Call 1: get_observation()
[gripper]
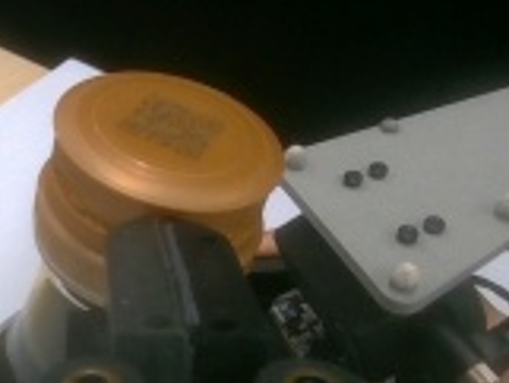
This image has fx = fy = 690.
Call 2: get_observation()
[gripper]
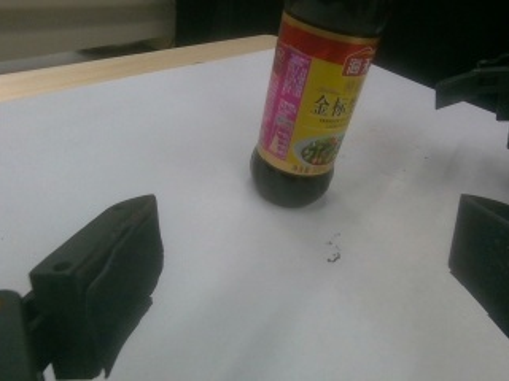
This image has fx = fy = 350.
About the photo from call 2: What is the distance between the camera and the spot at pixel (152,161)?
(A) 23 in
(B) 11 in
B
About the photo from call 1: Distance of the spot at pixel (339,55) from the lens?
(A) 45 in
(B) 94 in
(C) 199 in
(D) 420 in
A
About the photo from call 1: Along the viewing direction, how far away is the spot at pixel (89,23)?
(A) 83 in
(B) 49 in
B
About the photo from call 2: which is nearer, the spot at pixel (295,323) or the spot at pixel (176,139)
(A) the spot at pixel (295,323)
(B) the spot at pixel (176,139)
A
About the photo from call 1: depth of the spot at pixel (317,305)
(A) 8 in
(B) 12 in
A
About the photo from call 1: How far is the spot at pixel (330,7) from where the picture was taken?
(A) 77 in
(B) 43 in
B
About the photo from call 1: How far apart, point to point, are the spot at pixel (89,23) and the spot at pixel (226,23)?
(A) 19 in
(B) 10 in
B
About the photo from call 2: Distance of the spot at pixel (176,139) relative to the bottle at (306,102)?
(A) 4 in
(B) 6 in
B
